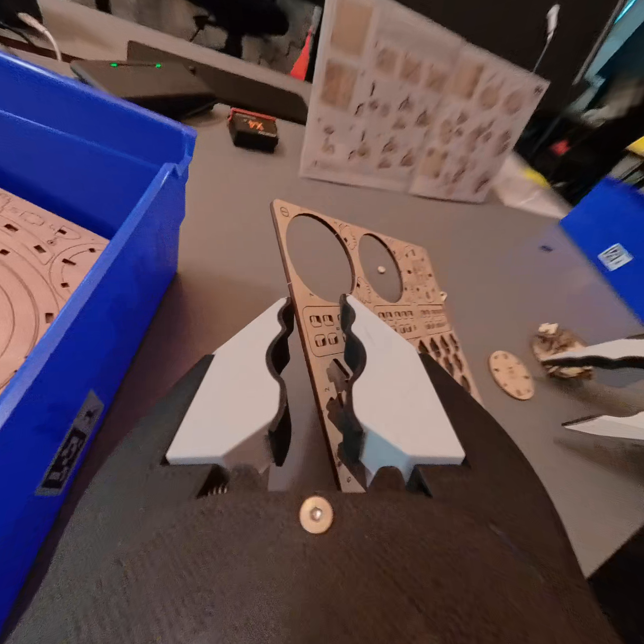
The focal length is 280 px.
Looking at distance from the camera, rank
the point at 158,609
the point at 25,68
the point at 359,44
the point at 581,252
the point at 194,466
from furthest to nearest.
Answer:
the point at 581,252, the point at 359,44, the point at 25,68, the point at 194,466, the point at 158,609

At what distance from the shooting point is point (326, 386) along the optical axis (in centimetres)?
12.9

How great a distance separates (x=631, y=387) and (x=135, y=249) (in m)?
0.543

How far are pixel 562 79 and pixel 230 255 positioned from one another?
58.1cm

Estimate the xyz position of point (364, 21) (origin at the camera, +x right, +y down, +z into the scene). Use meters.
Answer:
(0.042, -0.299, 0.283)

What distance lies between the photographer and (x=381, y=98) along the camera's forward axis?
33.3cm

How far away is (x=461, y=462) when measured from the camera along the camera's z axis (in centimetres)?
6.3

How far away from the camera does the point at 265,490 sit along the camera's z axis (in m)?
0.058

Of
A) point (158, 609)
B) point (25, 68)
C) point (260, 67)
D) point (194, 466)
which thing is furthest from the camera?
point (260, 67)

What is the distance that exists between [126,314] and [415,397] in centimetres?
13.2

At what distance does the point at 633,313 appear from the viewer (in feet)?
1.598

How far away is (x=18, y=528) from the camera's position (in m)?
0.091

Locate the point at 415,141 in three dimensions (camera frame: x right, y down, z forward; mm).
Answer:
(127, -245, 383)

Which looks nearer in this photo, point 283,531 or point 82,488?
point 283,531

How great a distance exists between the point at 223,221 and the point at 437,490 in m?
0.271

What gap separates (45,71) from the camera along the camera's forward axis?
0.131 meters

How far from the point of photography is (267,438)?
0.069m

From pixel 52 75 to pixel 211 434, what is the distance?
18.4cm

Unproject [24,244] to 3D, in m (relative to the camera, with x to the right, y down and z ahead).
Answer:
(-0.169, -0.043, 0.158)

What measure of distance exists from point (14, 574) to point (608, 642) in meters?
0.171

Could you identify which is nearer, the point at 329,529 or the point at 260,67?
the point at 329,529

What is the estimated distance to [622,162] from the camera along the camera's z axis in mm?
4003

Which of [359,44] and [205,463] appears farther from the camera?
[359,44]
